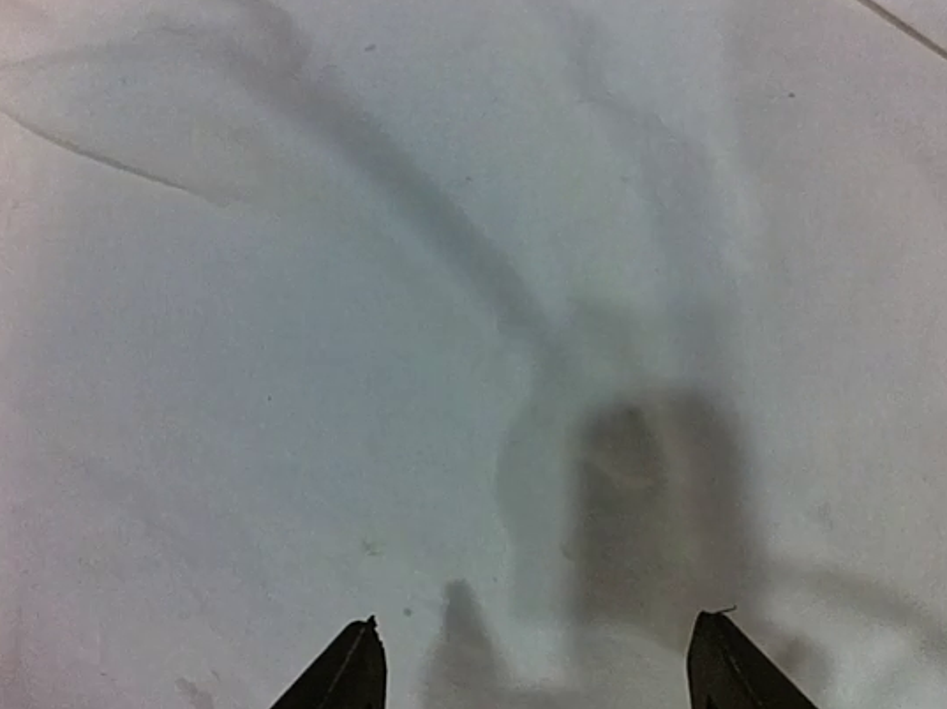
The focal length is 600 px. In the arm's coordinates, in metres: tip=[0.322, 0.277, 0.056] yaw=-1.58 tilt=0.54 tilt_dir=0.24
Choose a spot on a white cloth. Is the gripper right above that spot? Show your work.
White cloth: at (521, 291)
Spot straight below the gripper: (563, 576)
Error right in the image ≈ -0.009 m
Error up in the image ≈ 0.069 m
Image right, in the arm's axes = (cos(yaw), sin(yaw)) = (cos(-1.58), sin(-1.58)) = (-0.009, -1.000)
Image up, in the arm's axes = (-sin(yaw), cos(yaw)) = (1.000, -0.009)
Move = error right × image right + error up × image up = -0.009 × (-0.009, -1.000) + 0.069 × (1.000, -0.009) = (0.069, 0.008) m
Target = tip + move = (0.322, 0.277) + (0.069, 0.008) = (0.391, 0.285) m
Distance to move = √(0.069² + 0.008²) = 0.069 m
Lined up (within 0.02 m)? 0.069 ≥ 0.02, so no
